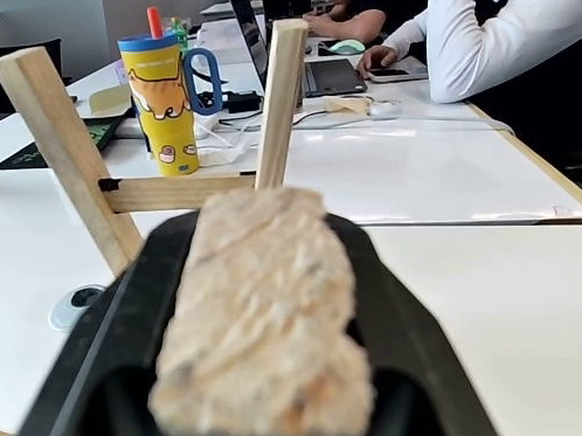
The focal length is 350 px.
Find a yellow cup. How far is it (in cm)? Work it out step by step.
Location: (161, 77)
Edge pixels: (162, 37), (198, 162)
Apparent size = √((198 - 162)² + (162 - 37)²) = 130 px
True size ≈ 19.1 cm
Depth = focal length × true size / apparent size = 350 × 19.1 / 130 = 51.4 cm
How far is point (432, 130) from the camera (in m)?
0.615
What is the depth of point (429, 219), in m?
0.411
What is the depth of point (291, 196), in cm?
8.2
